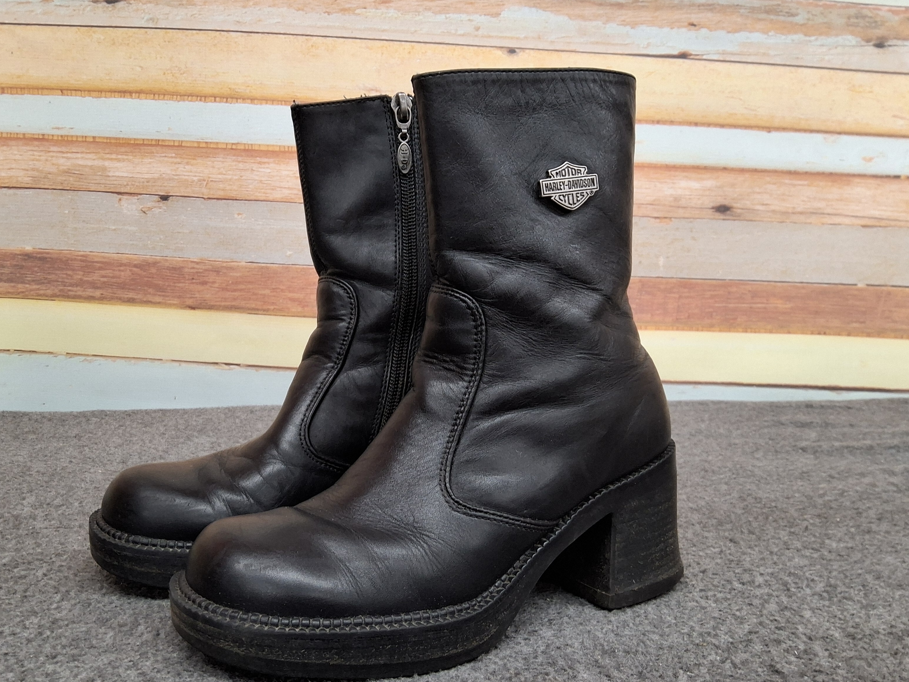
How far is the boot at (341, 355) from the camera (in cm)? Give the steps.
Endpoints: (405, 94), (163, 588)
Actual span ≈ 31.3 cm
Span in the image = √((405 − 163)² + (588 − 94)²) = 550 px
Focal length ≈ 740 px
Distance from the camera = focal length × actual span / span in the image = 740 × 31.3 / 550 = 42.1 cm
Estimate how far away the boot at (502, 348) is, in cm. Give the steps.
Endpoints: (430, 72), (430, 670)
Actual span ≈ 27.8 cm
Span in the image = 670 − 72 = 598 px
Distance from the camera = focal length × actual span / span in the image = 740 × 27.8 / 598 = 34.4 cm
